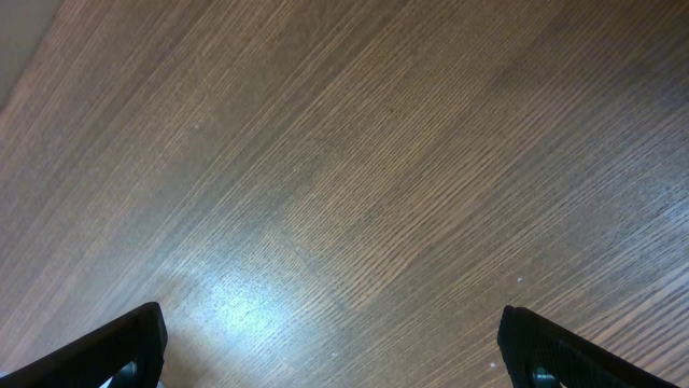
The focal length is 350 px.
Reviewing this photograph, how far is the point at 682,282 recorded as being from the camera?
0.223 m

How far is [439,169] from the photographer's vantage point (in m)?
0.255

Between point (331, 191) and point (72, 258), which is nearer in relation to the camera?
point (331, 191)

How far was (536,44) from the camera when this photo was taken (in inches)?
9.22

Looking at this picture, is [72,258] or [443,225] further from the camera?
[72,258]

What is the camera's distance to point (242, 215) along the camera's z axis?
0.297 m

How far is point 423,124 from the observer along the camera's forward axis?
10.08 inches

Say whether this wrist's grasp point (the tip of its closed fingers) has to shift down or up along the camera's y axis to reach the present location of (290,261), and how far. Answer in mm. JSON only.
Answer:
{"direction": "down", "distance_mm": 22}

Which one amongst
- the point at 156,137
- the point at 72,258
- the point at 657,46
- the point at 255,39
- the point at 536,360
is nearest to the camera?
the point at 536,360

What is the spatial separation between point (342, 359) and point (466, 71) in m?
0.241

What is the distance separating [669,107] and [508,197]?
109 millimetres

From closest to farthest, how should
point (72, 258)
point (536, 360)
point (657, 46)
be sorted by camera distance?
point (536, 360)
point (657, 46)
point (72, 258)

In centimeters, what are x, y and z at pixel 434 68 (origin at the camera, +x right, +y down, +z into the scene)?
(6.7, -9.0, 25.1)

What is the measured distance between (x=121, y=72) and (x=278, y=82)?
0.515 ft

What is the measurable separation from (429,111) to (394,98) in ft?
0.089

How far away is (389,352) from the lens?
27.4 centimetres

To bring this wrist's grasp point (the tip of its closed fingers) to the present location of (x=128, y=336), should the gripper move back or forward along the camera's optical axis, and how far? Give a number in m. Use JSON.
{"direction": "back", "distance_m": 0.017}

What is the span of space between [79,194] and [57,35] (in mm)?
154

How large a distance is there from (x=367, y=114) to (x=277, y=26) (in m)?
0.103

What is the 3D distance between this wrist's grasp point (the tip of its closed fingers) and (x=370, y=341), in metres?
0.202

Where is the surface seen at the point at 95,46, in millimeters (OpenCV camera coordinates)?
(-230, -136, 323)

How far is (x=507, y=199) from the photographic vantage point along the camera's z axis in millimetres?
245

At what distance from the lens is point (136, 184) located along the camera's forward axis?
1.059 ft

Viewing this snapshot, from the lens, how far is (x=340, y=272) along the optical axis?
279 millimetres

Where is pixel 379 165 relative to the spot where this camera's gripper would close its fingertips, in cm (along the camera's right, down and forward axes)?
(2.9, -5.5, 17.1)

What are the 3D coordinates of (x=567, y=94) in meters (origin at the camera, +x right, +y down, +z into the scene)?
(0.152, -0.066, 0.232)

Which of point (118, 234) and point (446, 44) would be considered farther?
point (118, 234)
